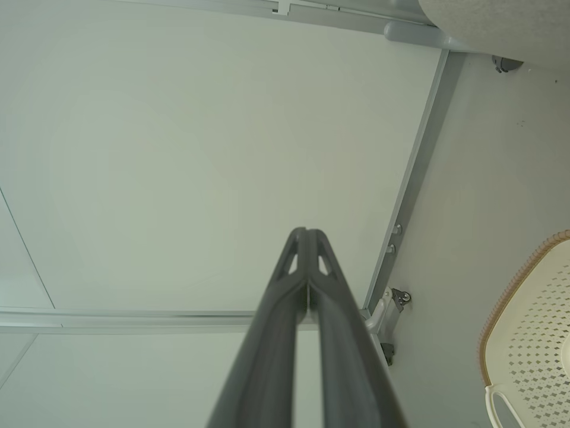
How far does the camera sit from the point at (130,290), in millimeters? 1034 mm
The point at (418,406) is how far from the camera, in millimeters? 858 mm
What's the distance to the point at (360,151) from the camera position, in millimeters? 810 mm
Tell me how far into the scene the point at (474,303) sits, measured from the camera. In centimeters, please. 64.9 cm
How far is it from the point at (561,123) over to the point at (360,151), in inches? 17.2 in
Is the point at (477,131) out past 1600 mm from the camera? no
